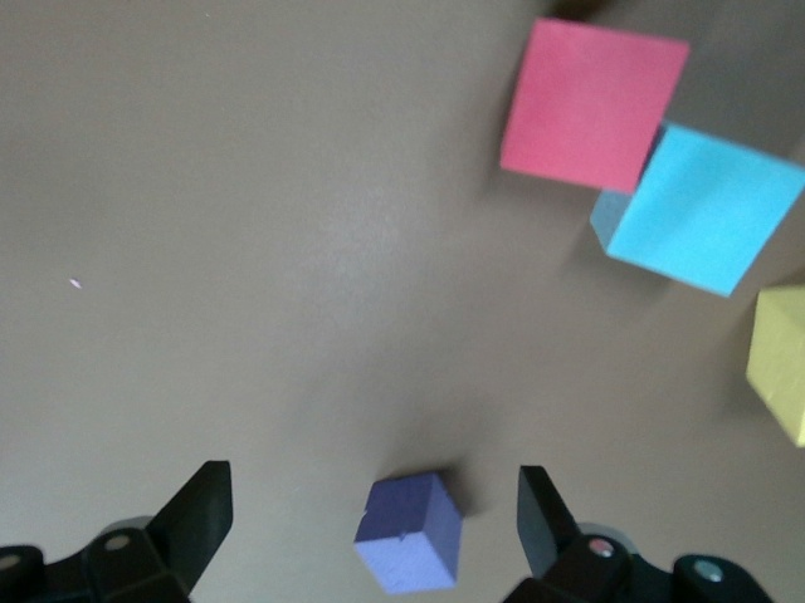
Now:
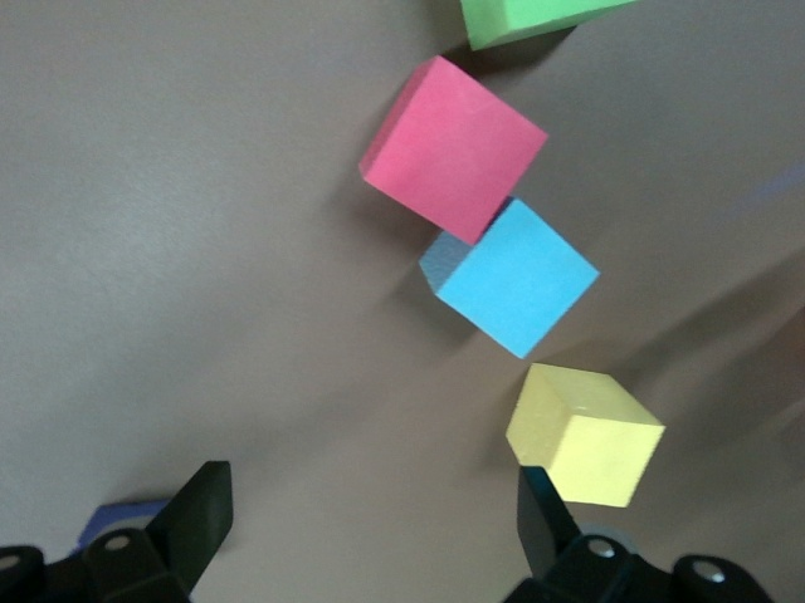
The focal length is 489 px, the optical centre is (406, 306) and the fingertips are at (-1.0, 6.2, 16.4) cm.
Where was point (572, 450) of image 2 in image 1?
out of view
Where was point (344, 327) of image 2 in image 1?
[530, 300]
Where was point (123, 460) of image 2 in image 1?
[381, 445]
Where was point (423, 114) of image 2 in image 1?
[537, 84]
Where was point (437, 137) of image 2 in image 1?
[558, 99]
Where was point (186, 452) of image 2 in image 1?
[427, 435]
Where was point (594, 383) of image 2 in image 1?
out of view
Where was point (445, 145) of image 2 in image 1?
[570, 104]
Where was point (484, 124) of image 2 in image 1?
[607, 65]
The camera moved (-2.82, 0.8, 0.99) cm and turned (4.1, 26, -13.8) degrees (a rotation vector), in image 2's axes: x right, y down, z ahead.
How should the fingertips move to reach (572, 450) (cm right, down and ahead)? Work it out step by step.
In image 1: out of view, so can't triangulate
Depth ≈ 27.7 cm
Right of the camera = (x - centre x) * depth / focal length = (572 - 406) * 27.7 / 489 = 9.4 cm
Down from the camera = (y - centre y) * depth / focal length = (450 - 306) * 27.7 / 489 = 8.2 cm
Offset = (right, down, depth) - fingertips = (9.4, 8.2, 27.7) - (-1.0, 6.2, 16.4) = (10.4, 2.0, 11.3) cm
If I closed now, would that point be between the fingertips? no
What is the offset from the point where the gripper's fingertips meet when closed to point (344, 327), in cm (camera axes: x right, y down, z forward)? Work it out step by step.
In image 1: (530, 300)
Lens distortion: small
With the camera's turn undone = (530, 300) rotated by (-4.1, -26, 13.8) degrees = (300, 338)
Parallax in x = 300 - 344 = -44 px
Pixels from centre = 300 - 406 = -106 px
Depth = (focal length * move right - pixels from centre * move ahead) / parallax = (489 * (-2.82) - (-106) * 0.99) / (-44) = (-1378.98 - (-104.94)) / (-44) = -1274.04 / (-44) = 29.0 cm
Right of the camera = (x - centre x) * depth / focal length = (344 - 406) * 29.0 / 489 = -3.7 cm
Down from the camera = (y - centre y) * depth / focal length = (327 - 306) * 29.0 / 489 = 1.2 cm
Offset = (right, down, depth) - fingertips = (-3.7, 1.2, 29.0) - (-1.0, 6.2, 16.4) = (-2.7, -5.0, 12.6) cm
If I closed now, would that point be between the fingertips? no
